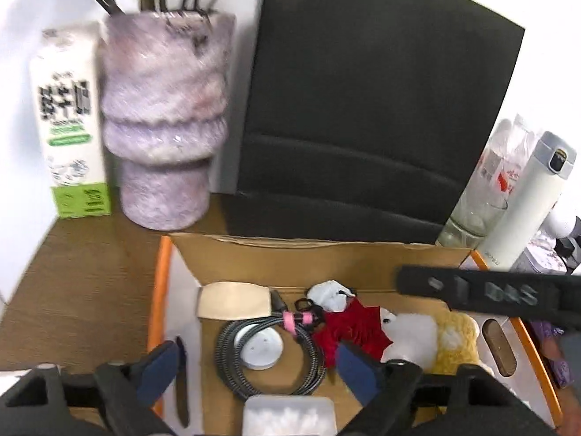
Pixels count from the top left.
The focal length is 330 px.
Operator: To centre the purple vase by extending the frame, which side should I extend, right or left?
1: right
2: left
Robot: 2
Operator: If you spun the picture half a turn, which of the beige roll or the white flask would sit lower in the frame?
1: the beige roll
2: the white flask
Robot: 2
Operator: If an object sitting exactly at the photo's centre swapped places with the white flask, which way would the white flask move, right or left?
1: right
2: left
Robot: 2
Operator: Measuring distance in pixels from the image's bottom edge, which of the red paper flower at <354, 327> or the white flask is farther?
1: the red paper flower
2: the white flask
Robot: 2
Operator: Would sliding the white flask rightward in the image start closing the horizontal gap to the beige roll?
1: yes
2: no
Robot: 2
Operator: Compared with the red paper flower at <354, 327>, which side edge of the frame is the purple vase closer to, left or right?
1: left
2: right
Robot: 1
